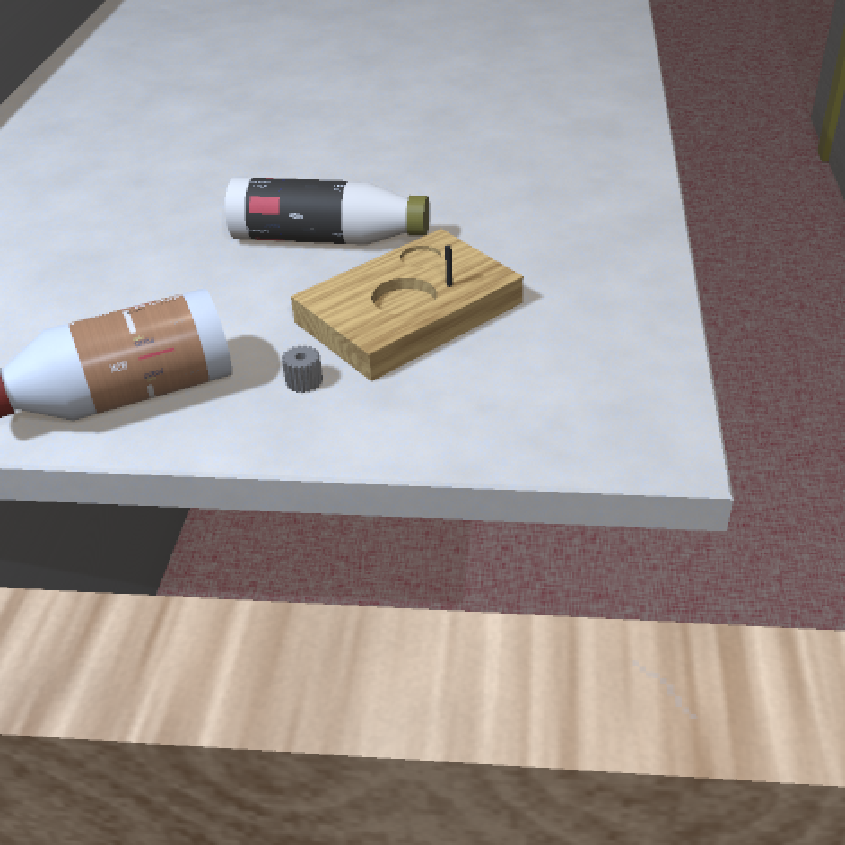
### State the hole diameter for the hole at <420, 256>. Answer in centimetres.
3.0 cm.

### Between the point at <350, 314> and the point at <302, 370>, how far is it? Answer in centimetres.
5.9 cm.

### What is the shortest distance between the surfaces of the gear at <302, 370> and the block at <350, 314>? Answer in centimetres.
2.0 cm.

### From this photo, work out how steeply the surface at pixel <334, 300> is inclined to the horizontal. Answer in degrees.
0°.

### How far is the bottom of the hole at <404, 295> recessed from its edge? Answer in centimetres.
0.9 cm.

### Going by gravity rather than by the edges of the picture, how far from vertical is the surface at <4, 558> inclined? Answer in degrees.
0°.

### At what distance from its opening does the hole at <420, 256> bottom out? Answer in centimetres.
0.4 cm.

